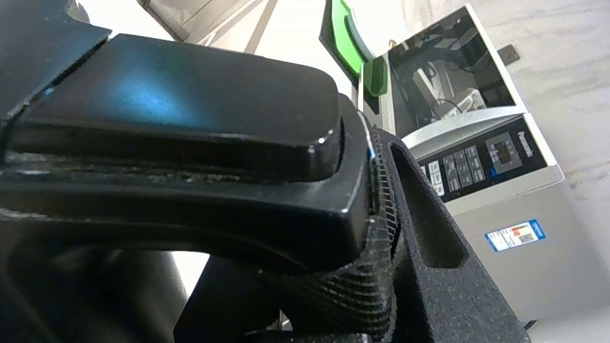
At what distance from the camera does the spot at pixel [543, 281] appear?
23in.
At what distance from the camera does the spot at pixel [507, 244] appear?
21in.
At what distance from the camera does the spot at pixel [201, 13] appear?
63in.
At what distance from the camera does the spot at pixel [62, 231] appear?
2in.
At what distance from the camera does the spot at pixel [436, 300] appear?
3in.
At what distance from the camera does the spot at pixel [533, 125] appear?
19in.
